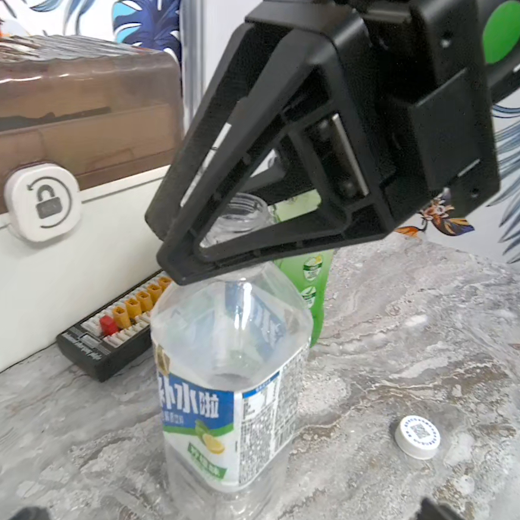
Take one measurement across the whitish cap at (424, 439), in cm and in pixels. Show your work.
Actual size ~ 3.5 cm
Edges: (394, 430), (441, 444)
Size in pixels = sqrt((441 - 394)**2 + (444 - 430)**2) = 49 px
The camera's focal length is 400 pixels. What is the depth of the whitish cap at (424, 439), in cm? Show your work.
Depth = focal length * actual size / size in pixels = 400 * 3.5 / 49 = 28.6 cm
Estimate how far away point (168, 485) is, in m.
0.274
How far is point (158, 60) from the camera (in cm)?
34.8
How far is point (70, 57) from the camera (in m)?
0.300
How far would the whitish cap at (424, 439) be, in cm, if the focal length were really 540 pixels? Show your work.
Depth = focal length * actual size / size in pixels = 540 * 3.5 / 49 = 38.6 cm
